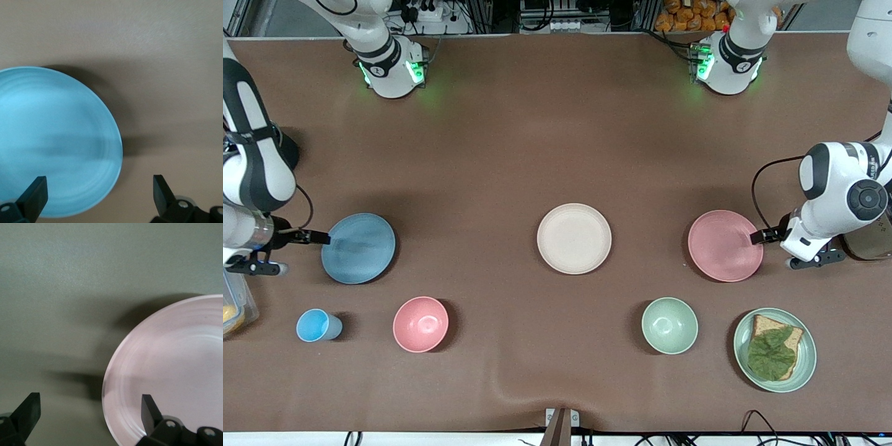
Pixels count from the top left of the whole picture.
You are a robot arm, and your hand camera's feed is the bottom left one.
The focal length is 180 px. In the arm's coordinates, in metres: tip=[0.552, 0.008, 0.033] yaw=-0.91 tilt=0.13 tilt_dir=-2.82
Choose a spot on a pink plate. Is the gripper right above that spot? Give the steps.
Pink plate: at (184, 371)
Spot straight below the gripper: (94, 383)
Gap right in the image ≈ 0.098 m
Gap up in the image ≈ 0.015 m
Image right, in the arm's axes = (cos(yaw), sin(yaw)) = (cos(-0.91), sin(-0.91)) = (0.614, -0.790)
Image up, in the arm's axes = (-sin(yaw), cos(yaw)) = (0.790, 0.614)
Move = gap right × image right + gap up × image up = 0.098 × (0.614, -0.790) + 0.015 × (0.790, 0.614) = (0.072, -0.068) m
New position = tip + move = (0.552, 0.008) + (0.072, -0.068) = (0.624, -0.060) m
Distance to move = √(0.072² + (-0.068)²) = 0.099 m
Lined up (within 0.02 m)? 0.099 ≥ 0.02, so no
